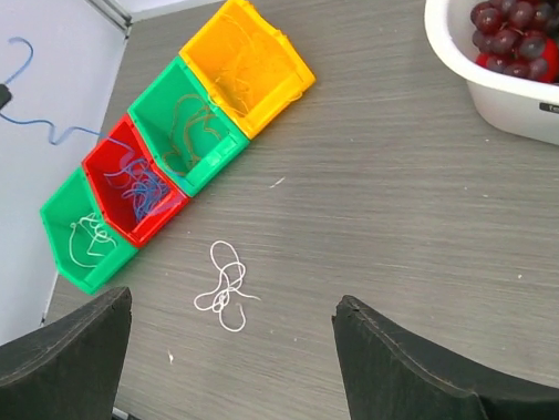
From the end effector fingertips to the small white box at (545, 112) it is 37 centimeters.
